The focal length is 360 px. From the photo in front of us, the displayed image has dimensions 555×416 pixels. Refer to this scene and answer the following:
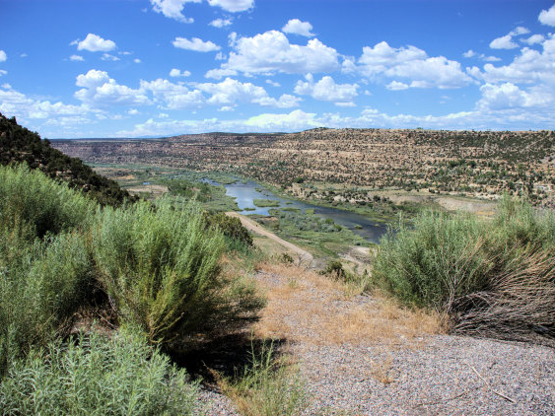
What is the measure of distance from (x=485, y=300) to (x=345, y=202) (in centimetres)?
5336

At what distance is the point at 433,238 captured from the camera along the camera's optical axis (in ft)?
28.0

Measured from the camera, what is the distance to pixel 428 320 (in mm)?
7628

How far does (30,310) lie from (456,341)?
22.5ft

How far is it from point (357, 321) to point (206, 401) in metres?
4.30

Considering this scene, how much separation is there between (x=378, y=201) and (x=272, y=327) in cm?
5303

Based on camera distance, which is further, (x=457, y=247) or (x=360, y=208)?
(x=360, y=208)

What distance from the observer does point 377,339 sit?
6.96 meters

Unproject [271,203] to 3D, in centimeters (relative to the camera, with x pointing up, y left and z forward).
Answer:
(75, 101, 6275)

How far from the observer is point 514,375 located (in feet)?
17.7

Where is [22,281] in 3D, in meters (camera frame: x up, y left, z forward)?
(-0.80, 2.79, 3.98)

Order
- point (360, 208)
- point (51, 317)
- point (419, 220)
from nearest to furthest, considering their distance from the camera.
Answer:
1. point (51, 317)
2. point (419, 220)
3. point (360, 208)

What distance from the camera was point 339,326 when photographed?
762 cm

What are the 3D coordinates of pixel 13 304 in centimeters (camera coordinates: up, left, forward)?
(-92, 253, 349)

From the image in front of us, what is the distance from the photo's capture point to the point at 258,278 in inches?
483

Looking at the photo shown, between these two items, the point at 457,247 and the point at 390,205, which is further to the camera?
the point at 390,205

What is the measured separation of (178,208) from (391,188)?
60.2 m

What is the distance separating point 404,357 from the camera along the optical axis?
6.15 meters

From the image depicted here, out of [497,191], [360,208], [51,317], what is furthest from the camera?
[360,208]

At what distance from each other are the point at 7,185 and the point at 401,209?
160 ft

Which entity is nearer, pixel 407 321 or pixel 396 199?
pixel 407 321

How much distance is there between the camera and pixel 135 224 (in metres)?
5.34

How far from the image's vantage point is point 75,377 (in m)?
2.55
